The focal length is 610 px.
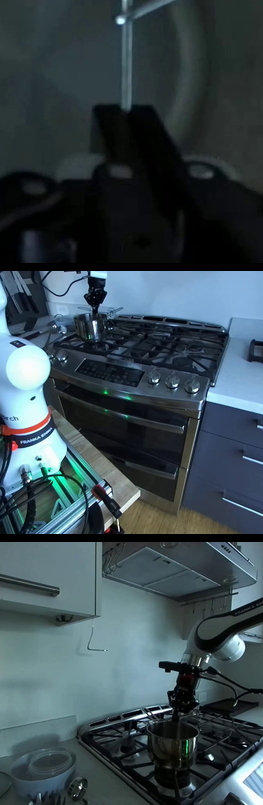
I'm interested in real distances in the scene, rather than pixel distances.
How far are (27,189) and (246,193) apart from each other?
4.4cm

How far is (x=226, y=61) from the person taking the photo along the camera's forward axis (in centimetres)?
27.3

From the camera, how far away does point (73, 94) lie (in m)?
0.29

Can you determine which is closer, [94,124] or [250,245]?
[250,245]

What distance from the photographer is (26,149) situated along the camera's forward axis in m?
0.29

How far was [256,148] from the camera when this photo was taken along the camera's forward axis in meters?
0.24

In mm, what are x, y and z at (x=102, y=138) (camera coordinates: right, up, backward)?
(-7, -2, -152)

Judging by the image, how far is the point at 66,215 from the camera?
4.87 inches

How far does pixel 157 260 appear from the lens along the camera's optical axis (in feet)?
0.32

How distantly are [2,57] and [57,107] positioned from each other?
0.04 metres

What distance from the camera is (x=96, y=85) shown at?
0.965ft

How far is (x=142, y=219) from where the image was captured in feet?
0.36

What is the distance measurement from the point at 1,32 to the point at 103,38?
0.161ft

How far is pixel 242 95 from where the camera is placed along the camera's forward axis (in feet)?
0.85

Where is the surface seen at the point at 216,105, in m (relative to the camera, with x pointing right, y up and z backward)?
(0.036, 0.012, -0.278)

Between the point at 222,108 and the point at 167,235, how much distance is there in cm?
17.4

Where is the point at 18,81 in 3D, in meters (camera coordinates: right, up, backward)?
(-0.054, 0.024, -0.287)

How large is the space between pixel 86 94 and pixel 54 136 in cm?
2.6
